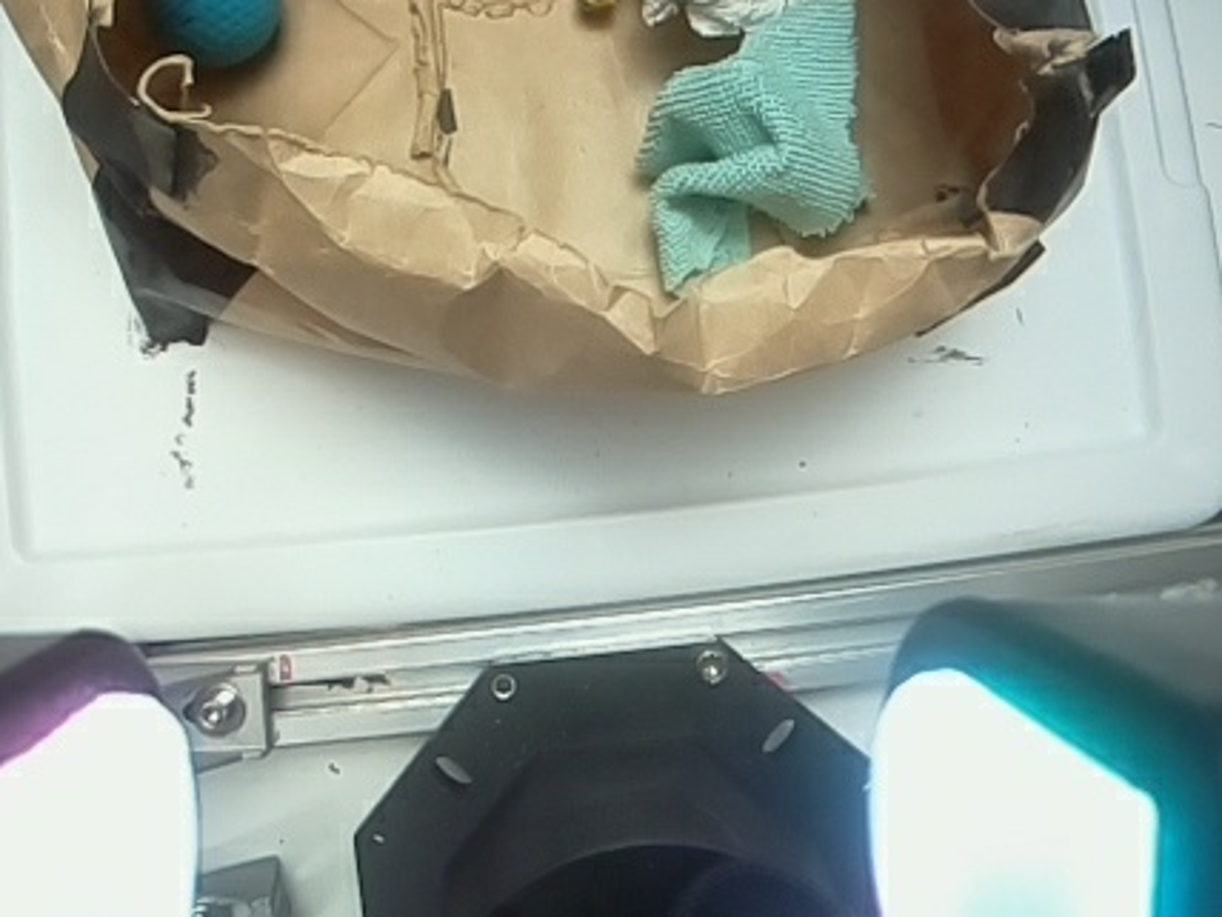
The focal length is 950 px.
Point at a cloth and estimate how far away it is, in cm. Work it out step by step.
Position in the image: (760, 144)
Edges: (726, 57), (793, 233)
Apparent size = √((793 − 726)² + (233 − 57)²) = 188 px
Actual size ≈ 5.4 cm
Distance from the camera = focal length × actual size ÷ apparent size = 950 × 5.4 ÷ 188 = 27.3 cm
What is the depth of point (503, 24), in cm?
30.3
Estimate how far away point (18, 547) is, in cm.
29.1
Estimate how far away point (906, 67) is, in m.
0.291
